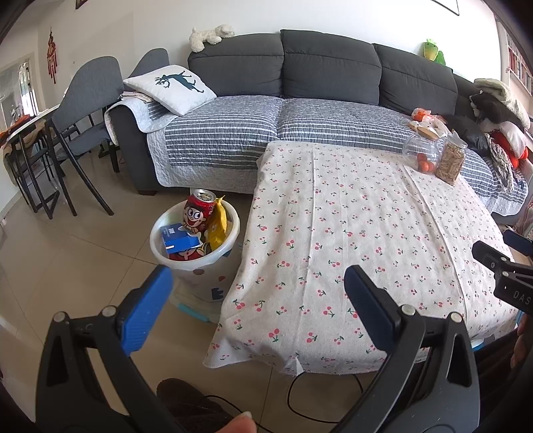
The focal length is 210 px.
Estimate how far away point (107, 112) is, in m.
0.695
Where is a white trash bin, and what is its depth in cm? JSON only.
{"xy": [208, 277], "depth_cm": 37.4}
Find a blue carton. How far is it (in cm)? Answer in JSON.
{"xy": [178, 239], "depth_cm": 35.2}
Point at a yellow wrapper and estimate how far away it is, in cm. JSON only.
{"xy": [217, 226], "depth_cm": 38.5}
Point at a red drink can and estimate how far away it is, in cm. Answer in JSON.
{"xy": [200, 202], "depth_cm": 37.7}
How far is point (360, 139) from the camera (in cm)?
60.9
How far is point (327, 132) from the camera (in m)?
0.635
